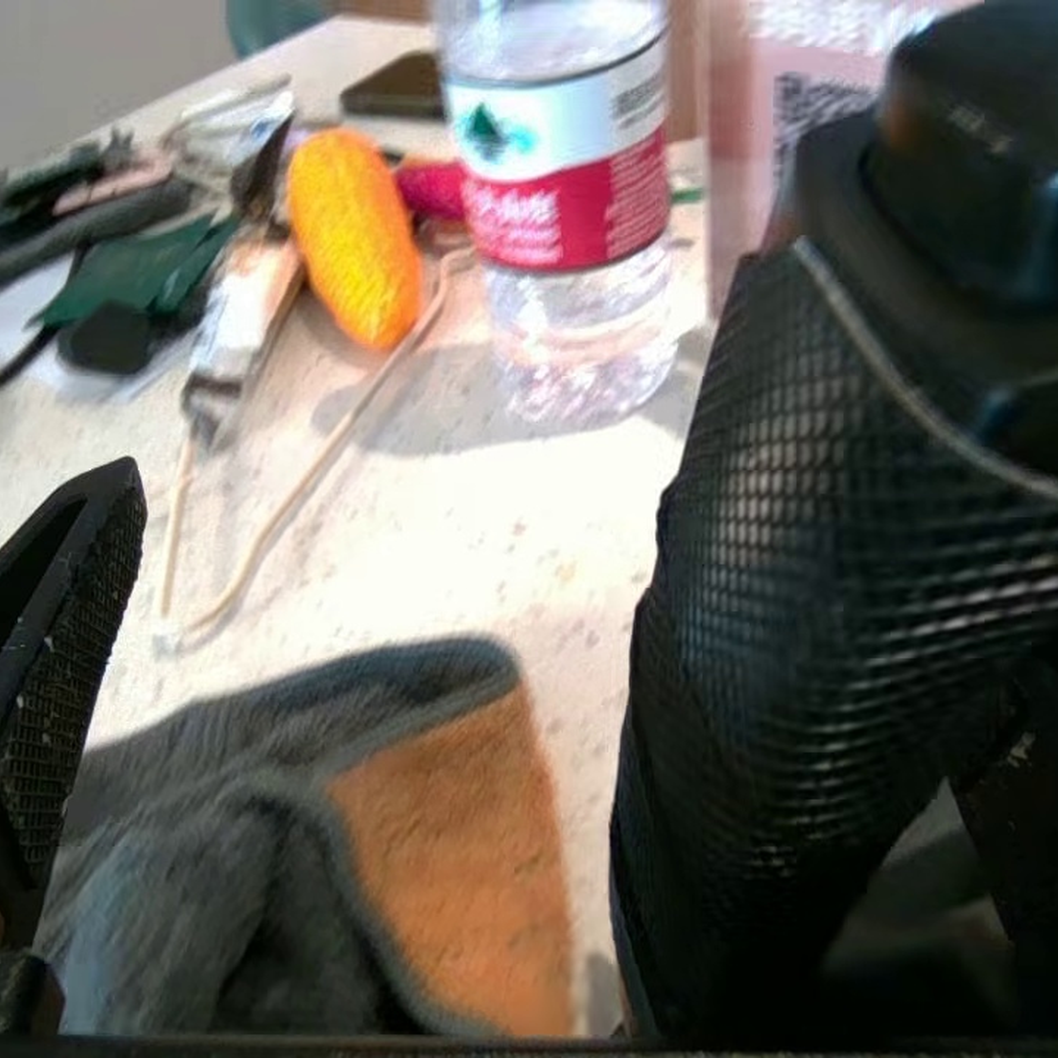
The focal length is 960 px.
object width the orange toy corn (mm)	47
the orange toy corn observed depth (mm)	393
